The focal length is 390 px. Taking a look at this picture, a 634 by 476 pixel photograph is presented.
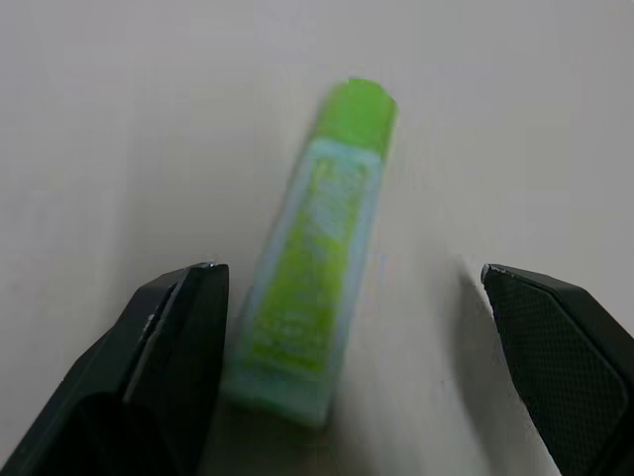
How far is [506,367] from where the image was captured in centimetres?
9.6

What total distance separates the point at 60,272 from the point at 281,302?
0.184 ft

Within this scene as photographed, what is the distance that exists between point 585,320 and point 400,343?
0.039 m

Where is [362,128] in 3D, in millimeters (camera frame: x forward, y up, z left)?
(109, 30, -14)

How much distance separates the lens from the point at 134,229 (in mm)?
102

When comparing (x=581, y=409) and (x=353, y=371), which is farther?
(x=353, y=371)

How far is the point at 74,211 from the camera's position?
103 millimetres

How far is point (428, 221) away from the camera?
0.376ft

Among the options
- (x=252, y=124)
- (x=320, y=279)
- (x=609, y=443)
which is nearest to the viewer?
(x=609, y=443)

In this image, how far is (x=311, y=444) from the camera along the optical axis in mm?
82

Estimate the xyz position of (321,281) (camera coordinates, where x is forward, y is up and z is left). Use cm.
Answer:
(8.8, -1.0, -0.2)

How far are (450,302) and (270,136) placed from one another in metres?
0.073

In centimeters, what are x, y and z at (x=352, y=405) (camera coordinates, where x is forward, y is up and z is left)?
(8.6, -3.8, -0.9)

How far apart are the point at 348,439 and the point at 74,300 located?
2.77 inches

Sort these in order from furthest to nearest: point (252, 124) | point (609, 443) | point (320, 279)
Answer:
point (252, 124) > point (320, 279) > point (609, 443)

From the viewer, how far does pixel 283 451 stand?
78 millimetres

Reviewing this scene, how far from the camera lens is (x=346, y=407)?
8.6 cm

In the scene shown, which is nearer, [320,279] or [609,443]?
[609,443]

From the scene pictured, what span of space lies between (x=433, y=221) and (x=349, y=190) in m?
0.030

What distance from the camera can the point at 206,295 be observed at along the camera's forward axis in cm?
7.5

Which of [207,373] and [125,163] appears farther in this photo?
[125,163]

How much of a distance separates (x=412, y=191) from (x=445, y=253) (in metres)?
0.022

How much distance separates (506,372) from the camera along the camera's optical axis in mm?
95
